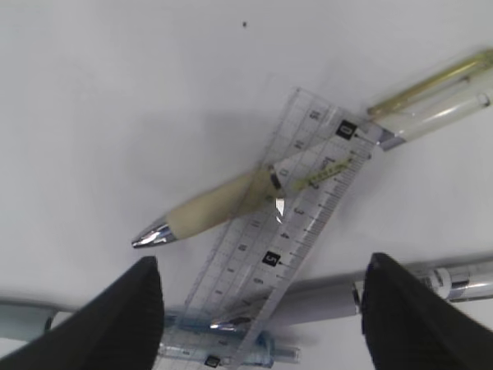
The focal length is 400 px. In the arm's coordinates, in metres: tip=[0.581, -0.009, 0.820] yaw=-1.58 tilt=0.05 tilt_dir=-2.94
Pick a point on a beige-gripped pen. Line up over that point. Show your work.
Beige-gripped pen: at (214, 206)
Going straight down, the gripper lands at: (259, 241)
Gap right in the picture ≈ -0.014 m
Gap up in the picture ≈ 0.011 m
Picture right, in the arm's axes = (cos(yaw), sin(yaw)) = (cos(-1.58), sin(-1.58)) = (-0.009, -1.000)
Picture up, in the arm's axes = (-sin(yaw), cos(yaw)) = (1.000, -0.009)
Move = gap right × picture right + gap up × picture up = -0.014 × (-0.009, -1.000) + 0.011 × (1.000, -0.009) = (0.011, 0.014) m
Goal = tip + move = (0.581, -0.009) + (0.011, 0.014) = (0.592, 0.005) m
Length of the move = √(0.011² + 0.014²) = 0.018 m
Lined up before the move (within 0.02 m)? 0.018 < 0.02, so yes
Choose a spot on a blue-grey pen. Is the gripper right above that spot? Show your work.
Blue-grey pen: at (271, 354)
Going straight down, the gripper lands at: (259, 241)
Gap right in the picture ≈ 0.004 m
Gap up in the picture ≈ -0.053 m
Picture right, in the arm's axes = (cos(yaw), sin(yaw)) = (cos(-1.58), sin(-1.58)) = (-0.009, -1.000)
Picture up, in the arm's axes = (-sin(yaw), cos(yaw)) = (1.000, -0.009)
Move = gap right × picture right + gap up × picture up = 0.004 × (-0.009, -1.000) + (-0.053) × (1.000, -0.009) = (-0.053, -0.004) m
Goal = tip + move = (0.581, -0.009) + (-0.053, -0.004) = (0.528, -0.013) m
Length of the move = √((-0.053)² + (-0.004)²) = 0.053 m
Lined up (within 0.02 m)? 0.053 ≥ 0.02, so no
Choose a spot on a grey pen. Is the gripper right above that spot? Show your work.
Grey pen: at (460, 280)
Going straight down, the gripper lands at: (259, 241)
Gap right in the picture ≈ 0.073 m
Gap up in the picture ≈ -0.020 m
Picture right, in the arm's axes = (cos(yaw), sin(yaw)) = (cos(-1.58), sin(-1.58)) = (-0.009, -1.000)
Picture up, in the arm's axes = (-sin(yaw), cos(yaw)) = (1.000, -0.009)
Move = gap right × picture right + gap up × picture up = 0.073 × (-0.009, -1.000) + (-0.020) × (1.000, -0.009) = (-0.021, -0.073) m
Goal = tip + move = (0.581, -0.009) + (-0.021, -0.073) = (0.560, -0.082) m
Length of the move = √((-0.021)² + (-0.073)²) = 0.076 m
Lined up (within 0.02 m)? 0.076 ≥ 0.02, so no
